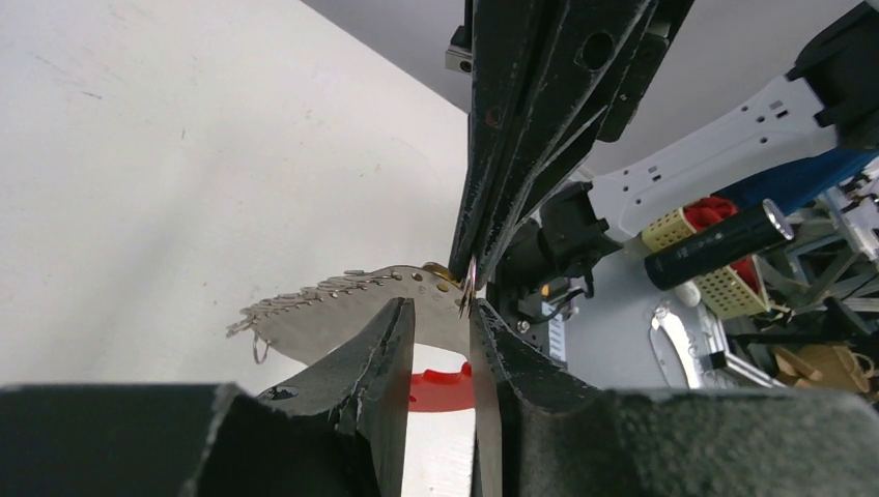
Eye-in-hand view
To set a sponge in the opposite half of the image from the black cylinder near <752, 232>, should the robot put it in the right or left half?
left
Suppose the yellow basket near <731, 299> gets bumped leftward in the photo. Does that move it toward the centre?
yes
